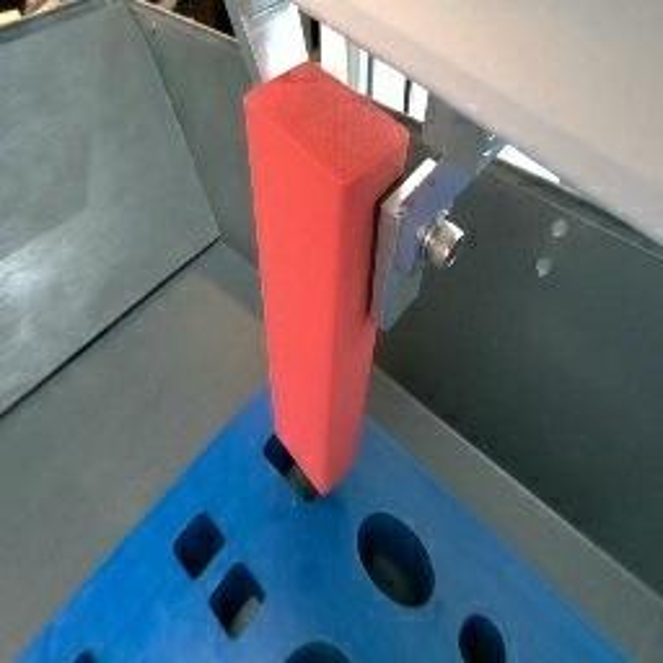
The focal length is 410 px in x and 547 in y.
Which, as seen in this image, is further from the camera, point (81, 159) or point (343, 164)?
point (81, 159)

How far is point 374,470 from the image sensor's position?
246 mm

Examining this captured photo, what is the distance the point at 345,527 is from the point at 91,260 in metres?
0.301

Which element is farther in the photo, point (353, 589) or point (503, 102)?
point (353, 589)

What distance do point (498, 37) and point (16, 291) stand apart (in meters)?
0.400

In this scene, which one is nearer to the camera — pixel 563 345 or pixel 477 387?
pixel 563 345

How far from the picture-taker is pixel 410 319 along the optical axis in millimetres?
314

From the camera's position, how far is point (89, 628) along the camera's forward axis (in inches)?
8.02

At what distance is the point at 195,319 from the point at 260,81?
11.07 inches

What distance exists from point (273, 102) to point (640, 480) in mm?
269

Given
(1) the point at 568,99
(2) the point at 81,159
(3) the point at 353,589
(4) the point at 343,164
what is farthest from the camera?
(2) the point at 81,159

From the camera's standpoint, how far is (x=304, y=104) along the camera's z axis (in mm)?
114

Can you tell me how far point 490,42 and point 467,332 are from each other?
0.775 ft

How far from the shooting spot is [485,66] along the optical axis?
0.069m

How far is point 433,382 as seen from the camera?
31.6 cm

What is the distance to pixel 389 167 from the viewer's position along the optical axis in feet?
0.354

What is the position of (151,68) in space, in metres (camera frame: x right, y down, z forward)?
(-0.181, -0.207, 0.419)

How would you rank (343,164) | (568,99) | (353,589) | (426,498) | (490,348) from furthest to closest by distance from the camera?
(490,348) → (426,498) → (353,589) → (343,164) → (568,99)

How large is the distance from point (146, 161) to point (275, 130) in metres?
0.353

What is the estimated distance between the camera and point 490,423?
0.295m

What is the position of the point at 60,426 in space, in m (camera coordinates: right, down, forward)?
(-0.213, 0.058, 0.324)

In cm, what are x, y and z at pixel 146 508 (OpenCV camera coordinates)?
(-12.7, 9.5, 28.7)

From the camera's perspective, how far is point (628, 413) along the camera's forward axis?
0.775 feet
